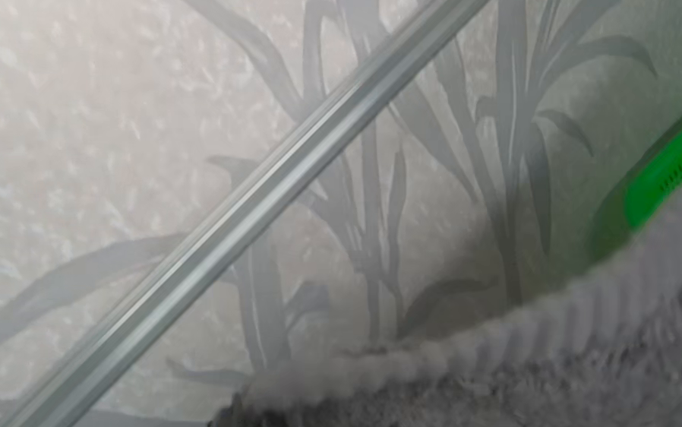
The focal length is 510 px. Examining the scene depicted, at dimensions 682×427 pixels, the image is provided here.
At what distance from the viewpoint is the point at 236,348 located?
1.500ft

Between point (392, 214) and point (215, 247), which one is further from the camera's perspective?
point (392, 214)

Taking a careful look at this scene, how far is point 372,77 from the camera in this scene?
0.419 meters

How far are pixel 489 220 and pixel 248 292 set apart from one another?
0.269 m

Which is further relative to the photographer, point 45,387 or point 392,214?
point 392,214

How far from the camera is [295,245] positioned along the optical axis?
0.464m

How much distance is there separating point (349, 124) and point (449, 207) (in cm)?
17.0

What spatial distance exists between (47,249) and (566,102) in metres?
0.535

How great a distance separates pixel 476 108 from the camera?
0.536 meters

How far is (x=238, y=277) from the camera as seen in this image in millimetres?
444

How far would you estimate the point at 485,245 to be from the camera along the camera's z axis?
57.8cm

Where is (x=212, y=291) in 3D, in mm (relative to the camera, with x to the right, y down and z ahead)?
(-112, 61, 434)

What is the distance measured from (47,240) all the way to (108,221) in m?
0.045

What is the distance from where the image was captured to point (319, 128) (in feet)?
1.365

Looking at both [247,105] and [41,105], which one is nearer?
[41,105]

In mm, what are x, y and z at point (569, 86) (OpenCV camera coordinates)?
(241, -133, 593)

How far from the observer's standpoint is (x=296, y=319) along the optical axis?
1.582ft

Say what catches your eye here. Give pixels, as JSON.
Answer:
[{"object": "grey towel", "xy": [631, 402]}]
